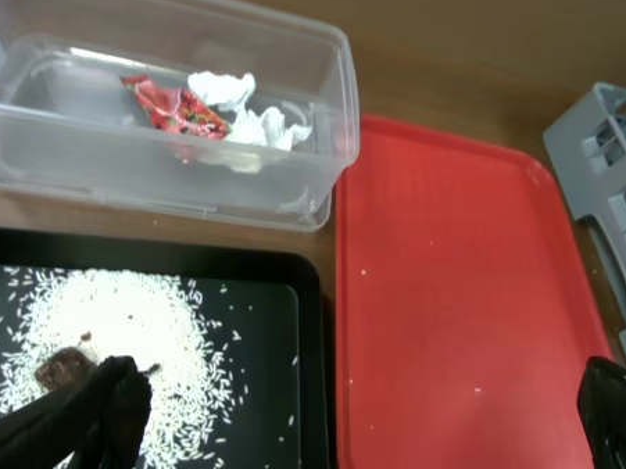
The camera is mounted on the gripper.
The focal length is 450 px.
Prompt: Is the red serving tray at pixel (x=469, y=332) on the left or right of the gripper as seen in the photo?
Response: Right.

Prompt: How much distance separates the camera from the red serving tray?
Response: 43.7 centimetres.

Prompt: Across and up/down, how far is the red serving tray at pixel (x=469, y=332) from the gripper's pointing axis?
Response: Right: 10.2 centimetres, down: 21.8 centimetres.

